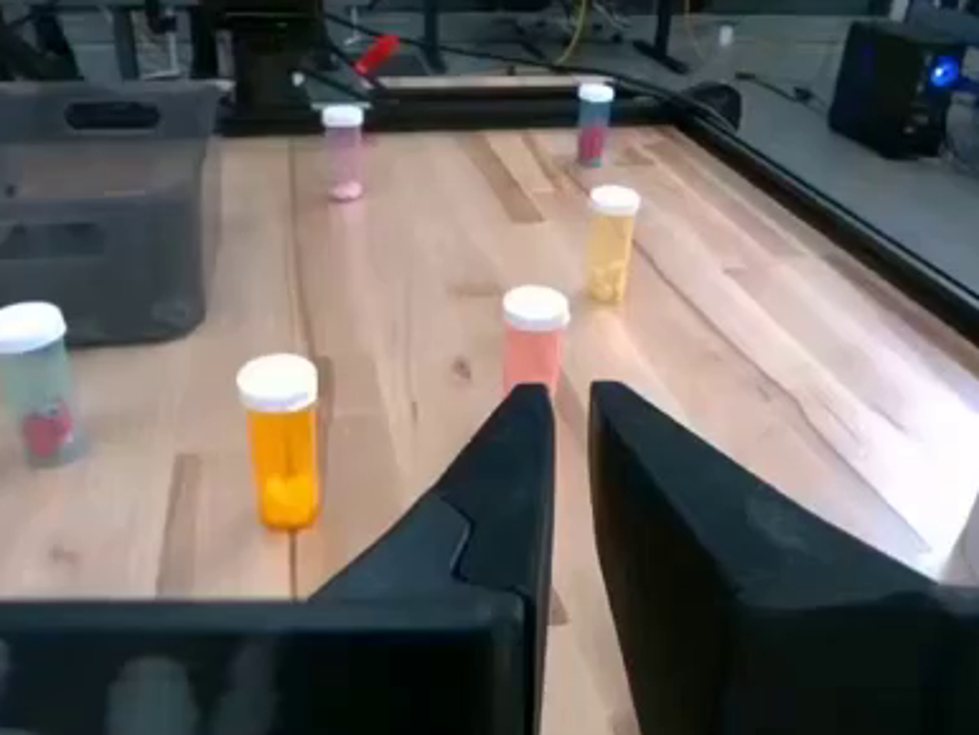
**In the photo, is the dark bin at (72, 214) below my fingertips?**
No

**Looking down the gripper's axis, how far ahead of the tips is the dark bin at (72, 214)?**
~0.252 m

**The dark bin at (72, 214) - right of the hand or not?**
No

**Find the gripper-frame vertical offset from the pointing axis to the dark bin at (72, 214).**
Down: 0.043 m

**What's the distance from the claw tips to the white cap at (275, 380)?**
~0.189 m

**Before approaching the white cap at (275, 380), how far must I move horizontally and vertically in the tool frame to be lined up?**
Left: 0.088 m / down: 0.071 m

